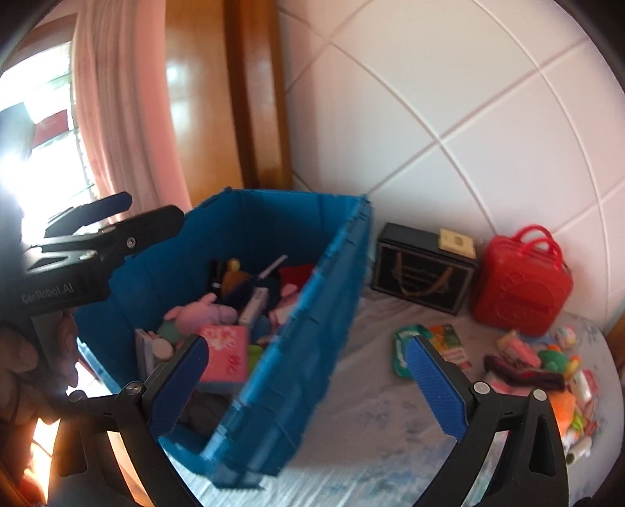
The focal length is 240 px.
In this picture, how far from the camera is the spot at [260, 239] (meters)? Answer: Roughly 0.709 meters.
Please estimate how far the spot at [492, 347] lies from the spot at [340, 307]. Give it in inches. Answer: Straight line: 19.6 inches.
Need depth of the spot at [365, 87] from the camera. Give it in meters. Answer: The spot at [365, 87] sits about 0.506 meters away.
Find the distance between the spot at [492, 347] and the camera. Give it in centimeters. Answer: Close to 48.1 centimeters.
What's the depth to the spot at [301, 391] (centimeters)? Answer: 24.0 centimeters or so.
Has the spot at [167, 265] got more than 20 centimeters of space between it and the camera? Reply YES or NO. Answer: YES
